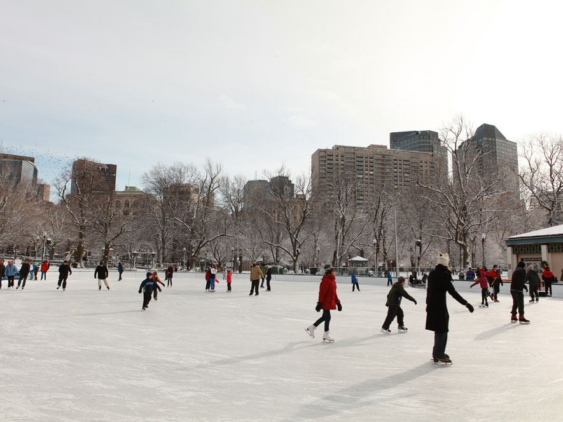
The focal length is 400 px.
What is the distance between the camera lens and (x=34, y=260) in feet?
174

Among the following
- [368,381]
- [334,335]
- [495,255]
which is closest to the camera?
[368,381]

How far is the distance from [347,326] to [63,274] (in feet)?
52.4

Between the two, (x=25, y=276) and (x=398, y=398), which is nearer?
(x=398, y=398)

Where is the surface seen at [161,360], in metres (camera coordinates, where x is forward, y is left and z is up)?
(6.39, 1.90, -2.36)

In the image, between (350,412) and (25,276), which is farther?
(25,276)

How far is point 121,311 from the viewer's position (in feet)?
41.8

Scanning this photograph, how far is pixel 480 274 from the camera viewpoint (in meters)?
15.6

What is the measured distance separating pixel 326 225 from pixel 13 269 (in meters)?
40.2

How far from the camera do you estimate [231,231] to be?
50.3 m

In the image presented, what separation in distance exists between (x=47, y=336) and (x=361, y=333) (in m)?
6.60

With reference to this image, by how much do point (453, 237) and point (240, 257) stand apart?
27750mm

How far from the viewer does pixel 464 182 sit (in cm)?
3784

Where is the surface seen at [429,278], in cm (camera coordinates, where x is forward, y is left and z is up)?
(642, -236, -108)

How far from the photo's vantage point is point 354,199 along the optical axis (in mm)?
50030

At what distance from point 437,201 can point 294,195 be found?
1590cm

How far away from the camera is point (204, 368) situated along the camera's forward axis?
5.86m

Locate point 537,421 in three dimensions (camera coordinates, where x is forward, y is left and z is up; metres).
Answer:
(3.93, -2.50, -2.05)

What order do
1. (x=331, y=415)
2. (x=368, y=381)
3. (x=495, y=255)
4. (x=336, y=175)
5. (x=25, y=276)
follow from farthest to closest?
(x=495, y=255), (x=336, y=175), (x=25, y=276), (x=368, y=381), (x=331, y=415)

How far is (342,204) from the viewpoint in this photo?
4487 centimetres

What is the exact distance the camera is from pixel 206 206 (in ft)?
162

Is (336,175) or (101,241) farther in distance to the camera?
(101,241)

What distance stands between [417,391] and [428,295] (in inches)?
72.3
